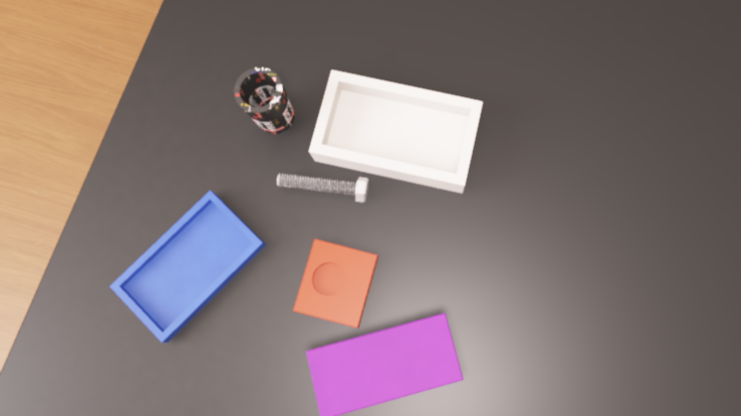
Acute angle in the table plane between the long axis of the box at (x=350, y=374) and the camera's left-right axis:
14 degrees
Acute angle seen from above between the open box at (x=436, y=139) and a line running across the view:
14 degrees
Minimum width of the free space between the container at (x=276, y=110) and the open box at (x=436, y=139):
0.03 m
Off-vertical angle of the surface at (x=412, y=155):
90 degrees
